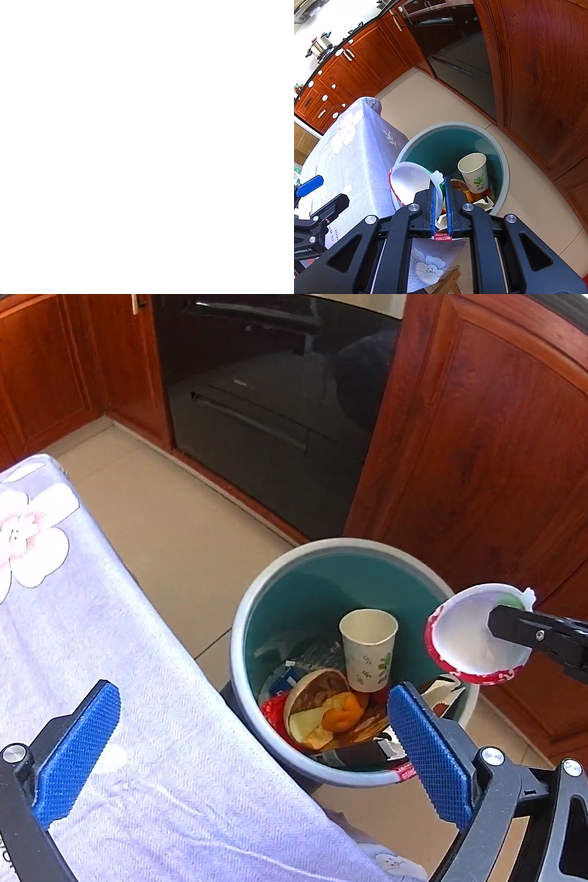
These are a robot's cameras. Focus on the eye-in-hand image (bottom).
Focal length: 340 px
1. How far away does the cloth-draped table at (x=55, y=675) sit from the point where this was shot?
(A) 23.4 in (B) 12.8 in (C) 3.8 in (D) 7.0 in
D
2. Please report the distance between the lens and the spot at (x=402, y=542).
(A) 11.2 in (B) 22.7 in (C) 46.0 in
B
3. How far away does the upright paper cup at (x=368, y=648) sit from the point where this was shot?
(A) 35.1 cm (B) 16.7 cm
A
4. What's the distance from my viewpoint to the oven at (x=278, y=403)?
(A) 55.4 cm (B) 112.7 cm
A
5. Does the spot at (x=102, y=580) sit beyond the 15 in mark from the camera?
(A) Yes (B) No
B
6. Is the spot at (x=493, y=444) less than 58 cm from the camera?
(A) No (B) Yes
B
